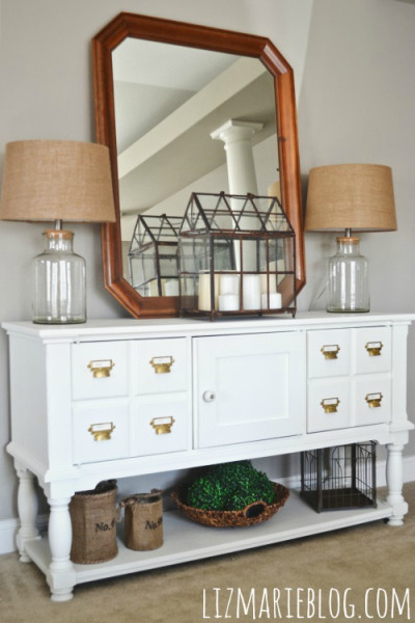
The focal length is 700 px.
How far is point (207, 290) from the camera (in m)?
2.424
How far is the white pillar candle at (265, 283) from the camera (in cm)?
259.0
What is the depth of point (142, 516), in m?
2.260
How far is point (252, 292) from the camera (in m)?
2.453
